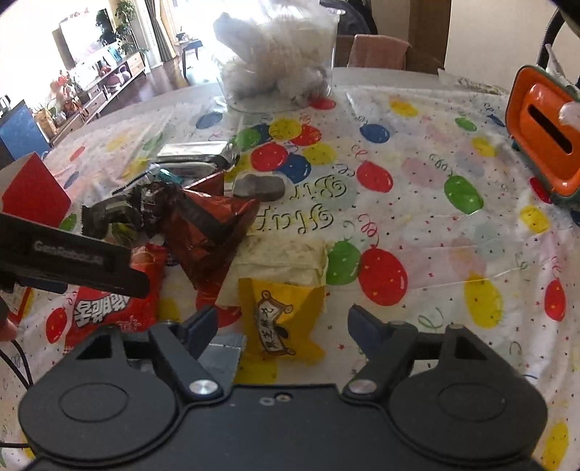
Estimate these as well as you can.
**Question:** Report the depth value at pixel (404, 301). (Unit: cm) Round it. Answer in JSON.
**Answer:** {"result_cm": 18}

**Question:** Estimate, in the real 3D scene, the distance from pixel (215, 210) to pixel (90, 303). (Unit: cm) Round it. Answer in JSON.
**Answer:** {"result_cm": 13}

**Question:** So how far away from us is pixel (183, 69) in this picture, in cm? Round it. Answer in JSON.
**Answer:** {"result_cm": 265}

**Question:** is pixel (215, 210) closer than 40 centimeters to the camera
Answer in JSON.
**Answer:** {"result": true}

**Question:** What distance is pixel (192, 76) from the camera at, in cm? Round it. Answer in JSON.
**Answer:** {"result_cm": 269}

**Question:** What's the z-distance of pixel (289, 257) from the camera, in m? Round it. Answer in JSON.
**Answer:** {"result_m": 0.18}

